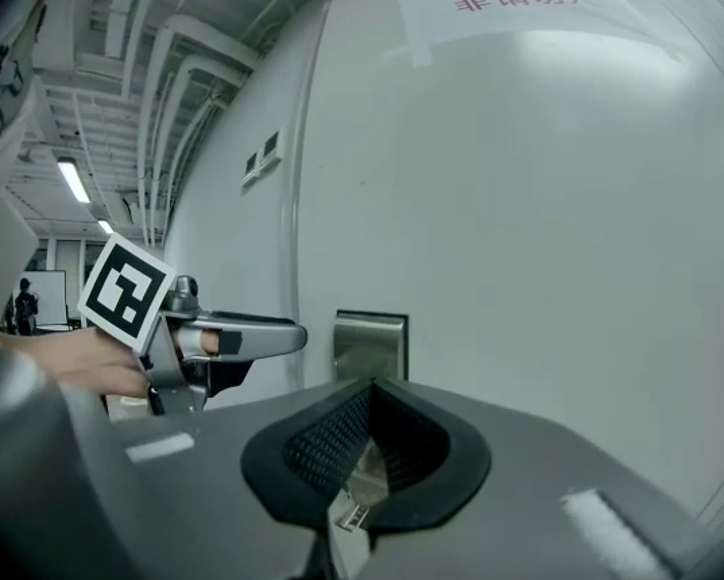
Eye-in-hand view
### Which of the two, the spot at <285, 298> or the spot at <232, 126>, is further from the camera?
The spot at <232, 126>, it's more distant.

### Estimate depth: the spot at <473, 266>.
About 130 mm from the camera.

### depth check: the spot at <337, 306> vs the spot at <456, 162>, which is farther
The spot at <337, 306> is more distant.

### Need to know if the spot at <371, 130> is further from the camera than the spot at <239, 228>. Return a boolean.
false

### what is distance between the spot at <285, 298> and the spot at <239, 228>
It comes to 307 mm.

